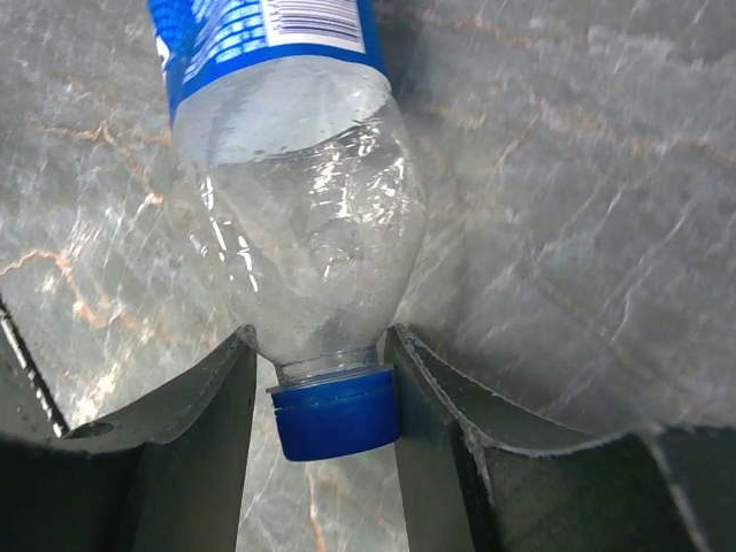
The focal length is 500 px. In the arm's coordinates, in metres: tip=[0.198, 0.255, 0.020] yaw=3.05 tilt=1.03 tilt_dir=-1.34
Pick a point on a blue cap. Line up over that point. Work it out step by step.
Blue cap: at (337, 419)
Spot straight below the gripper: (342, 331)
Offset right in the image ~ 0.020 m
Offset up in the image ~ -0.018 m
Image right, in the arm's axes = (cos(yaw), sin(yaw)) = (cos(3.05), sin(3.05)) = (-0.996, 0.091)
Image up, in the arm's axes = (-sin(yaw), cos(yaw)) = (-0.091, -0.996)
Move = offset right * image right + offset up * image up = 0.020 * (-0.996, 0.091) + (-0.018) * (-0.091, -0.996) = (-0.018, 0.020) m
Goal = tip + move = (0.198, 0.255) + (-0.018, 0.020) = (0.180, 0.275) m
Length of the move = sqrt((-0.018)**2 + 0.020**2) = 0.027 m
Lined up to begin with (within 0.02 m)? 0.027 >= 0.02, so no
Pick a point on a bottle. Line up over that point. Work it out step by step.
Bottle: at (297, 213)
Spot straight below the gripper: (342, 331)
Offset right in the image ~ 0.012 m, ignoring height (the point only appears left of the landing spot because of the viewpoint)
Offset up in the image ~ 0.029 m
Image right, in the arm's axes = (cos(yaw), sin(yaw)) = (cos(3.05), sin(3.05)) = (-0.996, 0.091)
Image up, in the arm's axes = (-sin(yaw), cos(yaw)) = (-0.091, -0.996)
Move = offset right * image right + offset up * image up = 0.012 * (-0.996, 0.091) + 0.029 * (-0.091, -0.996) = (-0.015, -0.028) m
Goal = tip + move = (0.198, 0.255) + (-0.015, -0.028) = (0.183, 0.227) m
Length of the move = sqrt((-0.015)**2 + (-0.028)**2) = 0.032 m
Lined up to begin with (within 0.02 m)? 0.032 >= 0.02, so no
